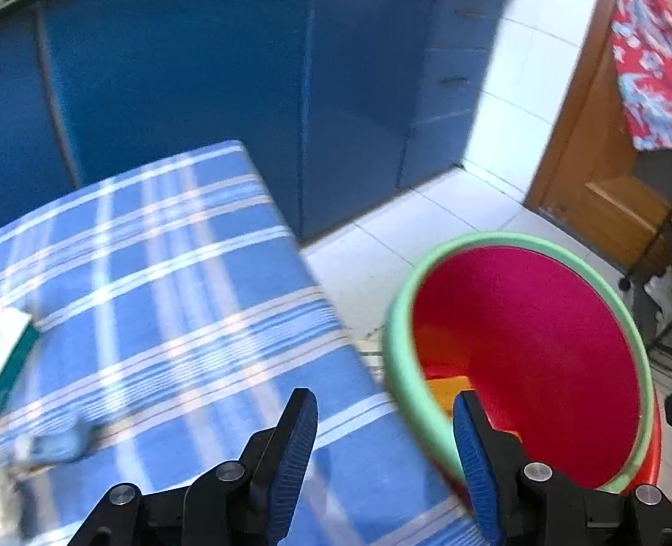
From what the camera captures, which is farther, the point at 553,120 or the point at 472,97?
the point at 472,97

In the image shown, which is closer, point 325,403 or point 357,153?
point 325,403

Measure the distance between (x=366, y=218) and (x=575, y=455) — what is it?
950 mm

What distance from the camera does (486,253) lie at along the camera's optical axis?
0.325m

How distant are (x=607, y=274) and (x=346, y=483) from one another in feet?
4.202

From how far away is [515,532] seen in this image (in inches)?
2.18

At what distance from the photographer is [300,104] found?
0.734 m

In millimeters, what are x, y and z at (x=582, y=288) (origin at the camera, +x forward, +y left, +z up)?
(311, -237, -12)

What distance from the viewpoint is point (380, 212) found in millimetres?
1188

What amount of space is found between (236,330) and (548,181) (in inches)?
50.19

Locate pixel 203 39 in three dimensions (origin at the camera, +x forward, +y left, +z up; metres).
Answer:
(0.506, 0.228, 0.378)

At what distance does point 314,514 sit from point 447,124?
123.8 centimetres

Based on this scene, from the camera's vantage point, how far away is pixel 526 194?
1.246m

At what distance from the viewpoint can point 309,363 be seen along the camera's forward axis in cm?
21.0

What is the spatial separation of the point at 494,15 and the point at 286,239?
3.794ft

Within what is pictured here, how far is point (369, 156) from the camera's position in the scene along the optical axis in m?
0.997

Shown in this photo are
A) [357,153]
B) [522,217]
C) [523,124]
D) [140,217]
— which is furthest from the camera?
[522,217]

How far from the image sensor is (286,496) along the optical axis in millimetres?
79

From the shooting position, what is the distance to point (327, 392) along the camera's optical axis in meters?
0.198

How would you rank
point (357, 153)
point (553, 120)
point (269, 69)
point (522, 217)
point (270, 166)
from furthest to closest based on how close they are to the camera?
point (522, 217) > point (553, 120) > point (357, 153) > point (270, 166) > point (269, 69)

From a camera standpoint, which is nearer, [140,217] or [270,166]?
[140,217]

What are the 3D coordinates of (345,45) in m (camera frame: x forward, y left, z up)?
(0.705, -0.005, 0.484)

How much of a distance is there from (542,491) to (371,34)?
88.1cm
